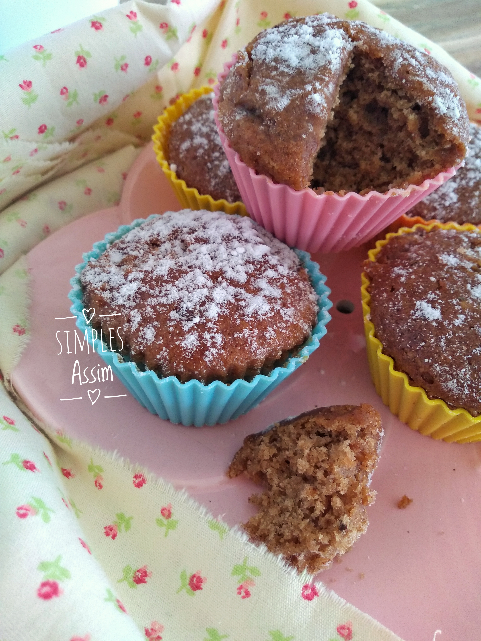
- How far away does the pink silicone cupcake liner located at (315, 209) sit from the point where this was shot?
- Somewhere near 19.5 centimeters.
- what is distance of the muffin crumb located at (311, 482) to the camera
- Roughly 18.1 centimeters from the viewpoint.
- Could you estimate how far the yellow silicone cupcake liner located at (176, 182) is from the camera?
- 22.9 centimeters.
